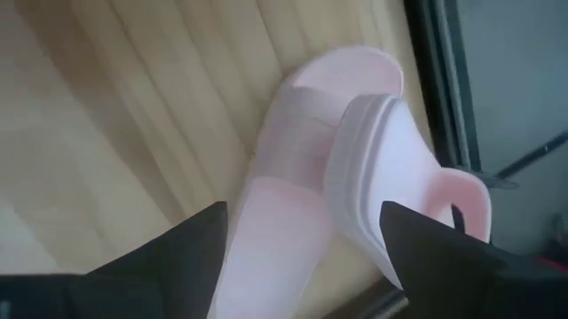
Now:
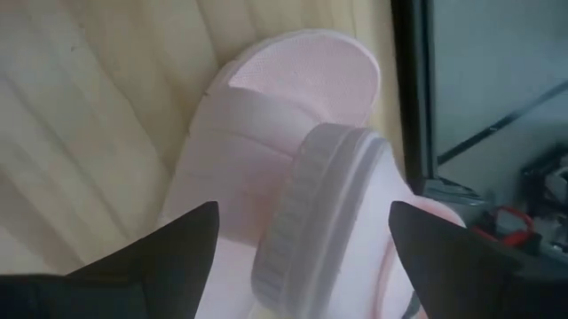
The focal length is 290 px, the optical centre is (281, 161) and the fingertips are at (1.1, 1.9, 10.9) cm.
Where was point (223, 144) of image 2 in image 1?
[291, 127]
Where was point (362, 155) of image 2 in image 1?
[384, 108]
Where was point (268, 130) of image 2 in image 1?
[324, 114]
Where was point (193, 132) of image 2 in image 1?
[267, 123]
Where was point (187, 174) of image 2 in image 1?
[265, 152]
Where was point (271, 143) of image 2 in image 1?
[326, 123]
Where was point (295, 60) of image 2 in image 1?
[338, 68]
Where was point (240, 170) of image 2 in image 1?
[306, 143]
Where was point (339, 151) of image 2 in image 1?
[369, 109]
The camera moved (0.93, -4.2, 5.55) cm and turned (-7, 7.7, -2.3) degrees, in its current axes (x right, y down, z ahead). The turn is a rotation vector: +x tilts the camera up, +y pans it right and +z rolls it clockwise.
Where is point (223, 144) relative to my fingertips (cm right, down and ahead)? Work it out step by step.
Same point in image 1: (291, 127)
Lens distortion: small
Without the rotation = (291, 127) rotated by (7, -7.7, 2.3) degrees = (254, 90)
Shift in y = 90 - 144 = -54 px
Pixels from centre = 90 - 161 = -71 px
Depth = (focal length × move down - pixels from centre × move ahead) / shift = (290 × (-4.2) - (-71) × 5.55) / (-54) = (-1218 - (-394.05)) / (-54) = -823.95 / (-54) = 15.3 cm
Right of the camera = (x - centre x) × depth / focal length = (223 - 281) × 15.3 / 290 = -3.1 cm
Down from the camera = (y - centre y) × depth / focal length = (144 - 161) × 15.3 / 290 = -0.9 cm
From the fingertips = (right, down, depth) - fingertips = (-3.1, -0.9, 15.3) - (1.1, 1.9, 10.9) = (-4.2, -2.8, 4.4) cm
Is that point where the fingertips would close? no
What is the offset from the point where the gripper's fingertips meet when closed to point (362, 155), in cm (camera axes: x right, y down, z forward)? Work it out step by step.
Same point in image 1: (384, 108)
Lens distortion: small
Without the rotation = (384, 108) rotated by (7, -7.7, 2.3) degrees = (347, 77)
Shift in y = 77 - 155 = -78 px
Pixels from centre = 77 - 161 = -84 px
Depth = (focal length × move down - pixels from centre × move ahead) / shift = (290 × (-4.2) - (-84) × 5.55) / (-78) = (-1218 - (-466.2)) / (-78) = -751.8 / (-78) = 9.6 cm
Right of the camera = (x - centre x) × depth / focal length = (362 - 281) × 9.6 / 290 = 2.7 cm
Down from the camera = (y - centre y) × depth / focal length = (155 - 161) × 9.6 / 290 = -0.2 cm
From the fingertips = (right, down, depth) - fingertips = (2.7, -0.2, 9.6) - (1.1, 1.9, 10.9) = (1.6, -2.1, -1.3) cm
Is that point where the fingertips would close? no
